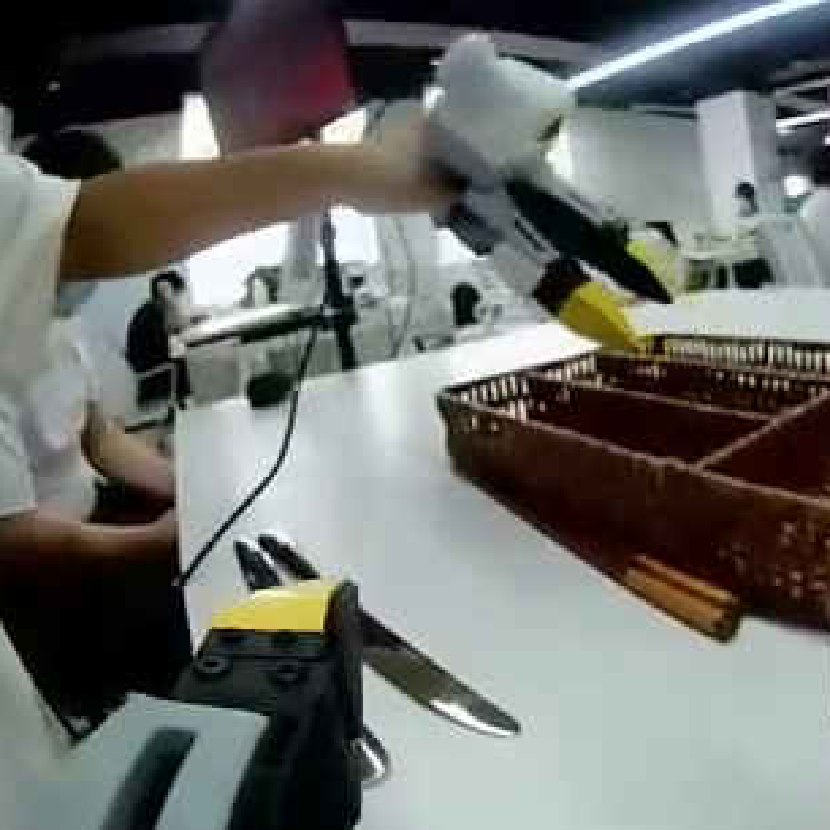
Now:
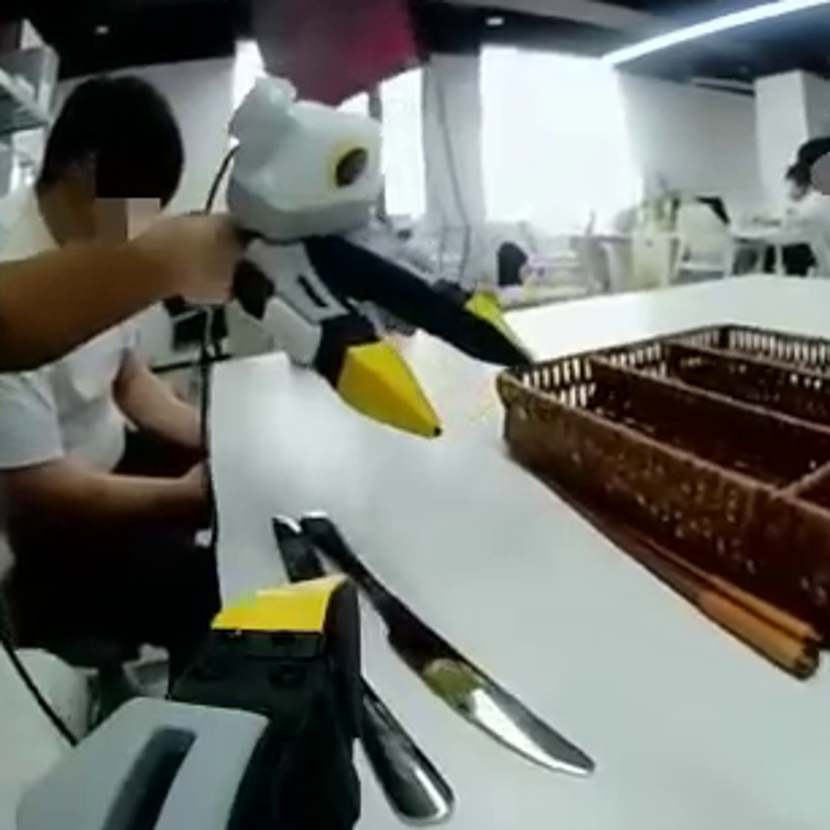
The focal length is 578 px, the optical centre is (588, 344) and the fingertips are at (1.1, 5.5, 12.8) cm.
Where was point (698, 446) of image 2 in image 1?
[629, 443]
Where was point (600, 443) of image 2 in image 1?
[530, 443]
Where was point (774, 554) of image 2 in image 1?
[691, 528]
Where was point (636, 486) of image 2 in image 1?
[563, 480]
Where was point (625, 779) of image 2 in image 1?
[552, 741]
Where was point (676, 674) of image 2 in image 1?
[601, 644]
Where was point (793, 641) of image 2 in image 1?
[712, 607]
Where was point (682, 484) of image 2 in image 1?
[604, 472]
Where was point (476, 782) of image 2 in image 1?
[415, 750]
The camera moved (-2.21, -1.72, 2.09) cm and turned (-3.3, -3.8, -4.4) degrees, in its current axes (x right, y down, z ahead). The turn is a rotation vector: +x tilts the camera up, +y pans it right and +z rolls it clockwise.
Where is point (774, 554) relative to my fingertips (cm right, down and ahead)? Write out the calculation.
In image 1: (691, 528)
Lens distortion: too large to triangulate
Depth by eye ≈ 21.1 cm
Right of the camera ≈ 7.4 cm
Down from the camera ≈ 8.4 cm
Offset = (right, down, depth) - fingertips = (7.4, 8.4, 21.1) - (1.1, 5.5, 12.8) = (6.3, 2.9, 8.3) cm
Would closing now pinch that exact spot? no
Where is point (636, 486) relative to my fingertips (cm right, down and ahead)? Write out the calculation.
In image 1: (563, 480)
Lens distortion: small
Corrected for the turn = (563, 480) rotated by (3.3, 3.8, 4.4) degrees = (592, 444)
Shift in x = 592 - 636 = -44 px
Pixels from centre = 592 - 588 = 4 px
Depth = (focal length × move right - pixels from centre × move ahead) / shift = (578 × (-2.21) - 4 × 2.09) / (-44) = (-1277.38 - 8.36) / (-44) = -1285.74 / (-44) = 29.2 cm
Right of the camera ≈ 2.5 cm
Down from the camera ≈ 7.4 cm
Offset = (right, down, depth) - fingertips = (2.5, 7.4, 29.2) - (1.1, 5.5, 12.8) = (1.4, 1.9, 16.4) cm
Would closing now pinch that exact spot? no
